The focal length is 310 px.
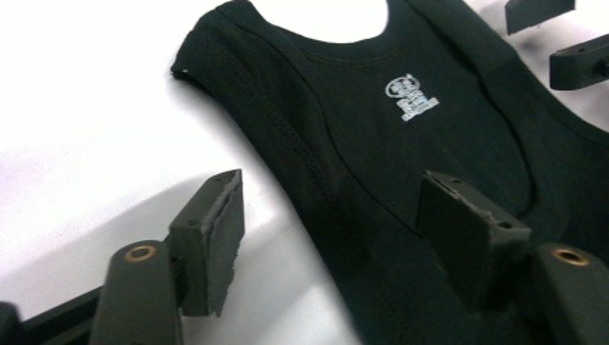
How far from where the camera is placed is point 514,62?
0.669 ft

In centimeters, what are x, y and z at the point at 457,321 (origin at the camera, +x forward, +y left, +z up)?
(12.0, -6.0, -5.8)

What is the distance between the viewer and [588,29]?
11.05 inches

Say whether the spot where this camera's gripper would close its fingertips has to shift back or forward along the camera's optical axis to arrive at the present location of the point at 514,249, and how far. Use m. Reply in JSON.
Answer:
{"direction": "back", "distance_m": 0.045}

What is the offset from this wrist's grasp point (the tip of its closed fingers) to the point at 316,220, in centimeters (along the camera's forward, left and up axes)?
(0.4, 0.6, -1.2)

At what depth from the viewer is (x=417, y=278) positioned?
12.2 cm

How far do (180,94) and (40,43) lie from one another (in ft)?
0.168

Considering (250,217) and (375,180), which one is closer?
(250,217)

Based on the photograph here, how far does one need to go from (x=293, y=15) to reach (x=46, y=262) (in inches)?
5.85

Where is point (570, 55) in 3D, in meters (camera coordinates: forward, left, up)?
(0.159, -0.138, 0.060)

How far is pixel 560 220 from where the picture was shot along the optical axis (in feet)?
0.528

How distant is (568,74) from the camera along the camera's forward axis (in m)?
0.166

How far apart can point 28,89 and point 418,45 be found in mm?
186

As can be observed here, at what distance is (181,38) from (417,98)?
119mm

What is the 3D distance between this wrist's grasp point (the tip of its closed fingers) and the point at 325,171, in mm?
16

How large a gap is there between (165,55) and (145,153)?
1.80 inches

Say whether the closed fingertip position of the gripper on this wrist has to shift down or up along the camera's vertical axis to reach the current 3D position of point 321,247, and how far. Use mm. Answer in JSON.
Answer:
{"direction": "down", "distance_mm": 21}

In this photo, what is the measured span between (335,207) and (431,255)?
0.046 meters

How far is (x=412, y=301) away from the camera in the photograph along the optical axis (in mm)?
117

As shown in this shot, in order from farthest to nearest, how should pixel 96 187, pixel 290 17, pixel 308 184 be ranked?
pixel 290 17, pixel 308 184, pixel 96 187

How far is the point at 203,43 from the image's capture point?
0.131 metres

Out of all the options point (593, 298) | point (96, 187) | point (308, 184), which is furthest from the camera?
point (308, 184)

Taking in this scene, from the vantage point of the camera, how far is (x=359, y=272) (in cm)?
11.5

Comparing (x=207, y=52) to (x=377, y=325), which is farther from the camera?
(x=207, y=52)

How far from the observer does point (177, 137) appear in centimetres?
11.6

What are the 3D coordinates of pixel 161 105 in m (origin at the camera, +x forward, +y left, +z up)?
(0.119, 0.054, 0.025)

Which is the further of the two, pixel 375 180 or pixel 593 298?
pixel 375 180
